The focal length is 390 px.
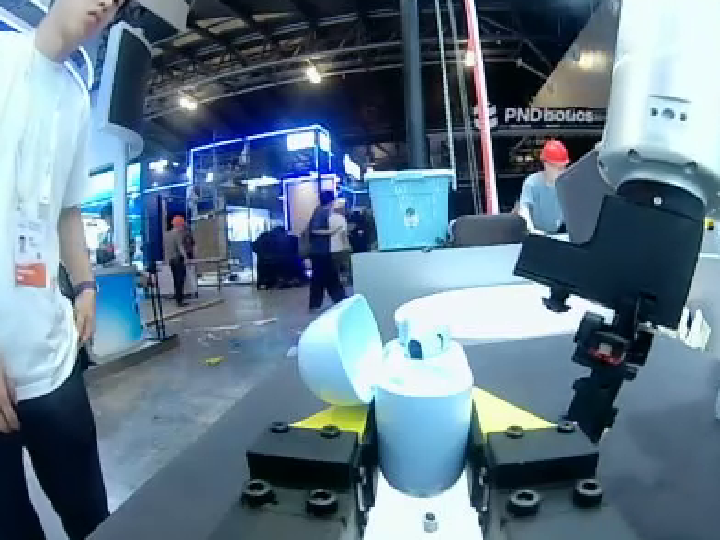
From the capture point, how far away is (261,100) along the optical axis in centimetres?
593.6

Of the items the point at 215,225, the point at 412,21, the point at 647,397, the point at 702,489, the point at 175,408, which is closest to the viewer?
the point at 702,489

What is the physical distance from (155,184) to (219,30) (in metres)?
2.77

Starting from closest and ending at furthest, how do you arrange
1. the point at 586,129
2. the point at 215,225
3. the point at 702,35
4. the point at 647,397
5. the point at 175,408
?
the point at 702,35 < the point at 647,397 < the point at 175,408 < the point at 586,129 < the point at 215,225

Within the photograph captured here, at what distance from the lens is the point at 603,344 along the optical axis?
16.7cm

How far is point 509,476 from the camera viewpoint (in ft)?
0.24

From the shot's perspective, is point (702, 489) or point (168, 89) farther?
point (168, 89)

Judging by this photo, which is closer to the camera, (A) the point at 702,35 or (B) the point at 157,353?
(A) the point at 702,35

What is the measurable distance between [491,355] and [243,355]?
2.68 m

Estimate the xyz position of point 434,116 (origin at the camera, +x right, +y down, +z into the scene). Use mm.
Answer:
(1023, -2197, 5159)

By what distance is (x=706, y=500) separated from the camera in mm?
151

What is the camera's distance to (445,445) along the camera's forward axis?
9.8 centimetres

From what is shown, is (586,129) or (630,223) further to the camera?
(586,129)

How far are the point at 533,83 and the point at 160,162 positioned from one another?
6.25m

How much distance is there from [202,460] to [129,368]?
2.94 metres

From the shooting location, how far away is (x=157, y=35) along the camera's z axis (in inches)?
117.79

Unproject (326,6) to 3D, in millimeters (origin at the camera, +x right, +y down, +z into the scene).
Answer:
(-669, -3930, 4858)

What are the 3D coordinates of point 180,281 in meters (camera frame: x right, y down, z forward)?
(-2.470, 0.190, 4.915)

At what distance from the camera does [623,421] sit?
0.992ft

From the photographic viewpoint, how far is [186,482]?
296 mm

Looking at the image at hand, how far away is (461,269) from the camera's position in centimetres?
133.2

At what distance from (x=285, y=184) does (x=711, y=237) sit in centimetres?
520.0

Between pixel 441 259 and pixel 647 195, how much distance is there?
117.9cm
